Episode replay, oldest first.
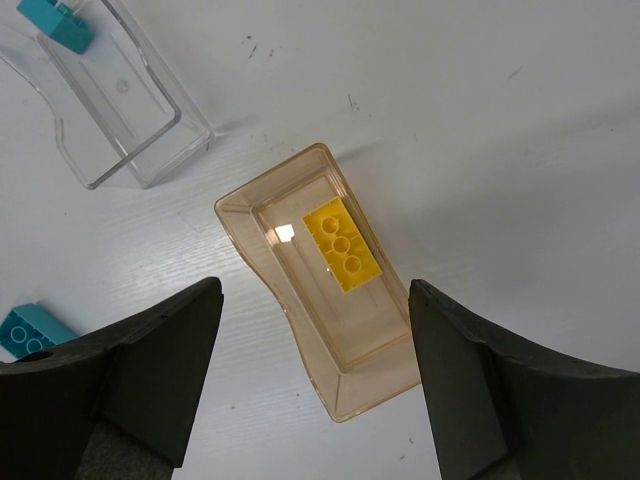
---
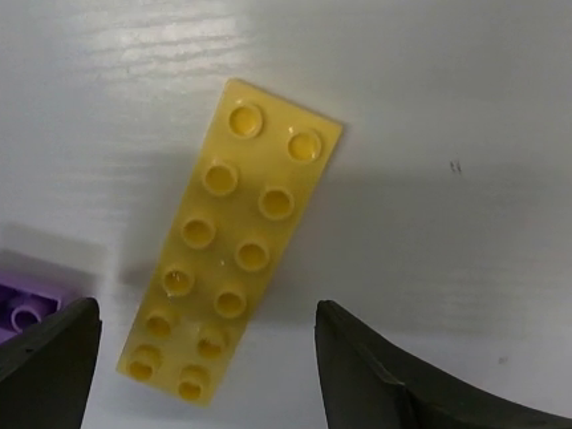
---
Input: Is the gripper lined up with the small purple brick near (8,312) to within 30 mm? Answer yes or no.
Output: No.
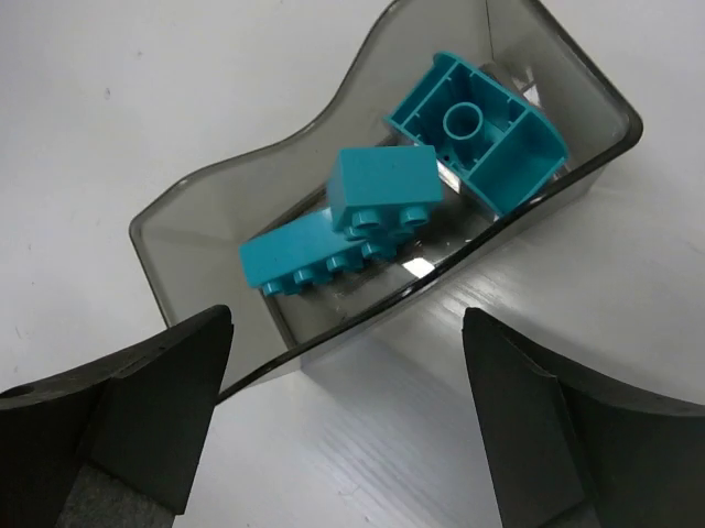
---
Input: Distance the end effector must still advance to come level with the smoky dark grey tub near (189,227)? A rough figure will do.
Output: 48 mm.
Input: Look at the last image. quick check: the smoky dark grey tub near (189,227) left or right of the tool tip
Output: Left.
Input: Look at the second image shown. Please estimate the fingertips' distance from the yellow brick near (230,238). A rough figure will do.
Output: 23 mm.
